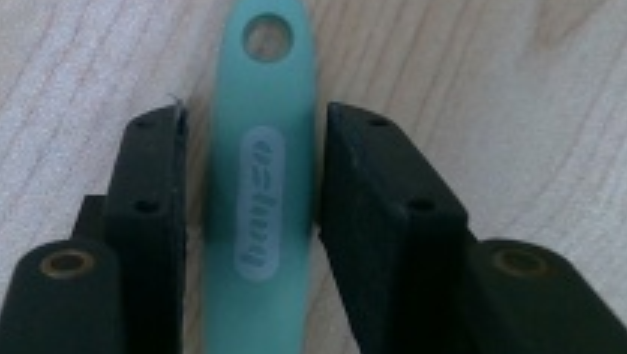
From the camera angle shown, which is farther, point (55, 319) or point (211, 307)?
point (211, 307)

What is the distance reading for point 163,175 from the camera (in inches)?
2.99

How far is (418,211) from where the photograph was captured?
0.243ft

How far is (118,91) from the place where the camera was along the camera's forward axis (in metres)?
0.106

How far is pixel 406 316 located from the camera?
0.260 ft

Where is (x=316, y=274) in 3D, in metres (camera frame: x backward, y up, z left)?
(-0.101, -0.014, 0.000)

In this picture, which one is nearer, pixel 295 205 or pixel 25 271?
pixel 25 271

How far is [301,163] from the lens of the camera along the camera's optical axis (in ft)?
0.304

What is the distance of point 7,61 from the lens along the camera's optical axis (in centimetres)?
10.3

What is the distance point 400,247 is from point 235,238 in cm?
2.6

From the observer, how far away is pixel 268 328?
9.4 cm

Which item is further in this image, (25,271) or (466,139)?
(466,139)

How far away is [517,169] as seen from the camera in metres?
0.119

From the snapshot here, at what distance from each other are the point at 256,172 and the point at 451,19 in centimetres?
4.6

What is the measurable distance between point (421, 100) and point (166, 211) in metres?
0.058

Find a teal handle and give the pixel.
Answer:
[259, 214]

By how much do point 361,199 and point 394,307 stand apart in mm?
13

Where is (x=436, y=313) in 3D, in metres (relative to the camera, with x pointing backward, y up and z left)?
(-0.080, -0.015, -0.013)
